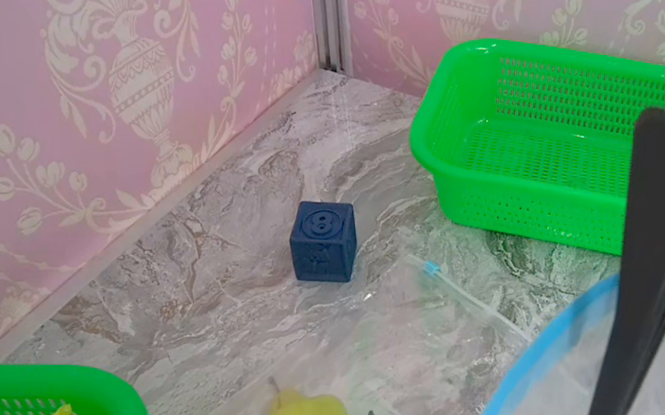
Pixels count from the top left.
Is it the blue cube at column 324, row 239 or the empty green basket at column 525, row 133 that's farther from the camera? empty green basket
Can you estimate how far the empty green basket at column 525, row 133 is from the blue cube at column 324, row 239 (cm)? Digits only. 33.3
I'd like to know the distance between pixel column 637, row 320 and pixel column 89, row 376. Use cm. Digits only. 37.5
